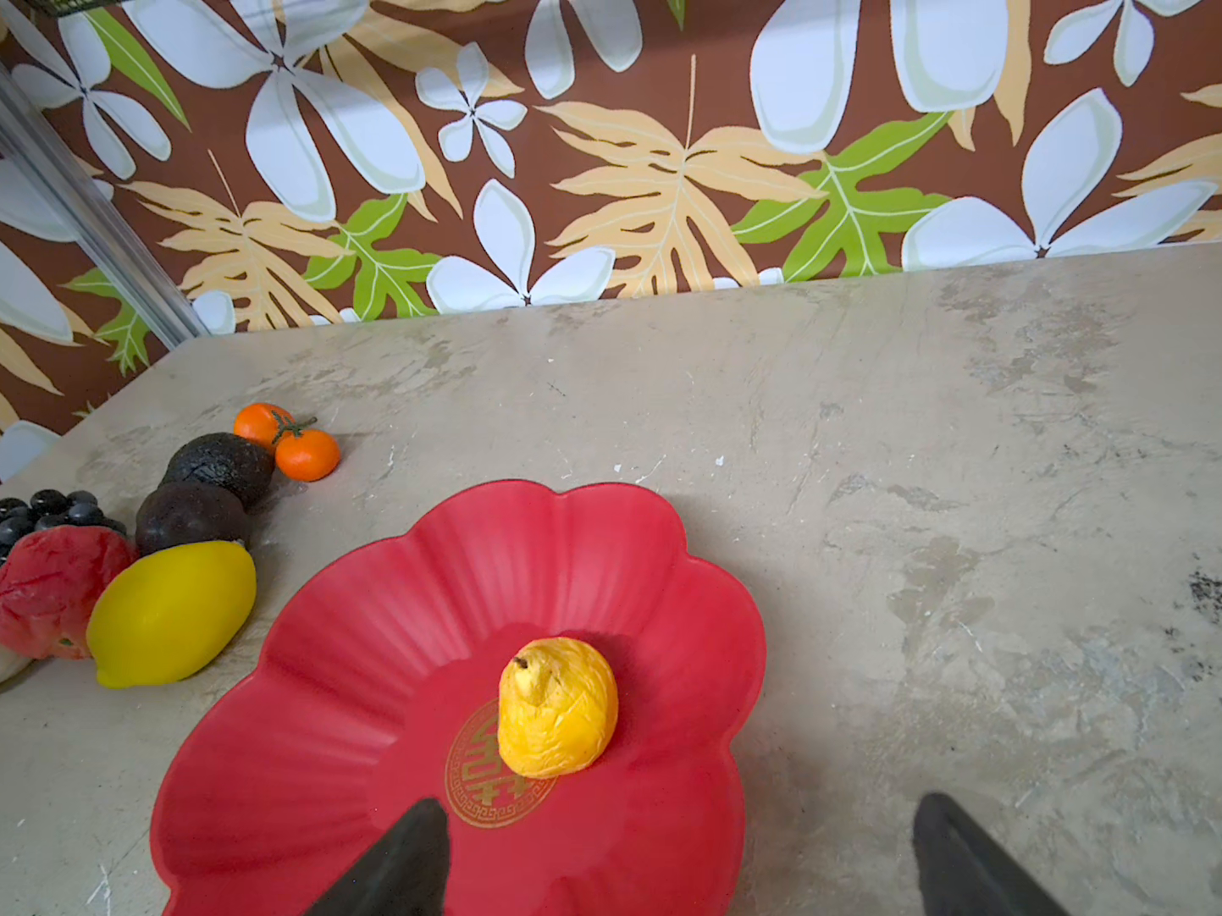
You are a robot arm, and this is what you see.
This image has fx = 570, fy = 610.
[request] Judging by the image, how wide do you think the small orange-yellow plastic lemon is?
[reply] 49 mm.
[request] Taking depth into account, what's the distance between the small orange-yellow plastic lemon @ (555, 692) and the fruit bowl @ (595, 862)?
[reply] 66 mm.
